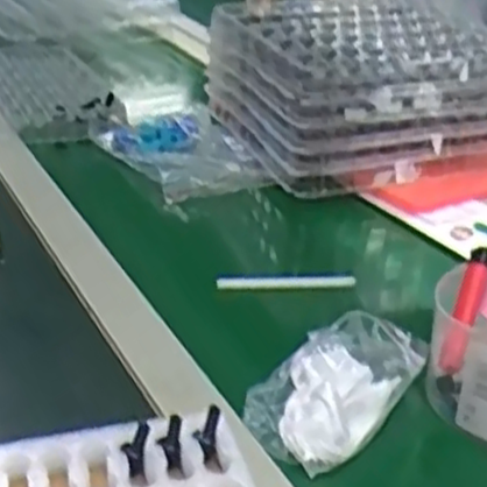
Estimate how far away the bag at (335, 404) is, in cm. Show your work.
Edge pixels: (268, 452), (401, 328)
True size ≈ 11.3 cm
Apparent size = sqrt((401 - 268)^2 + (452 - 328)^2) = 182 px
Focal length ≈ 880 px
Distance = focal length * true size / apparent size = 880 * 11.3 / 182 = 54.6 cm
